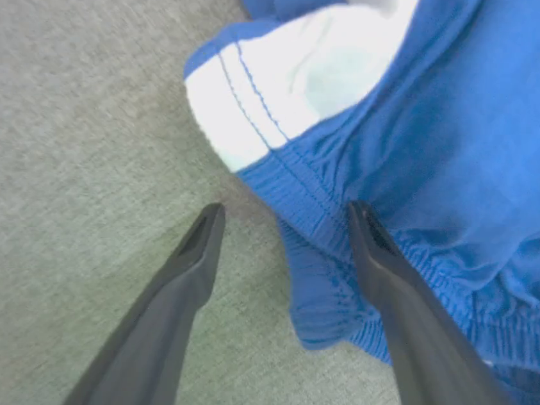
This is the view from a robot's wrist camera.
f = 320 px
Question: Is the point at (263, 327) further away from the camera than the point at (110, 50)? Answer yes or no.
Answer: yes

Question: Along the viewing direction, how far away is the point at (33, 131) (cm)?
Answer: 9.5

Question: What's the camera depth reading for the point at (371, 171) (cm)?
Answer: 10.3

Question: Report the depth value at the point at (27, 179). Use cm.
Answer: 9.7

Question: Please verify whether the lens is less than 7 cm from the point at (139, 186). Answer yes or no.
Answer: no

Question: Tell me how far into the scene the point at (108, 149) sits, measured from the camera. Use cm.
Answer: 9.8

